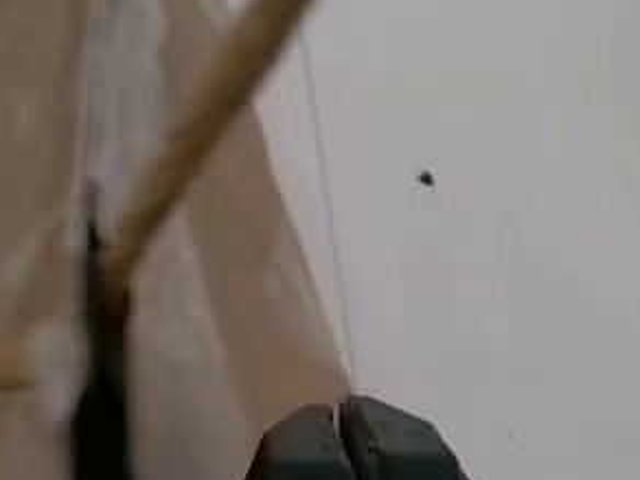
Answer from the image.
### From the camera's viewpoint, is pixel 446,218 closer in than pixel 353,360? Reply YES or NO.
NO

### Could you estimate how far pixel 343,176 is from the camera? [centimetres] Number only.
27.2

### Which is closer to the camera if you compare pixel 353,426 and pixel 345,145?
pixel 353,426

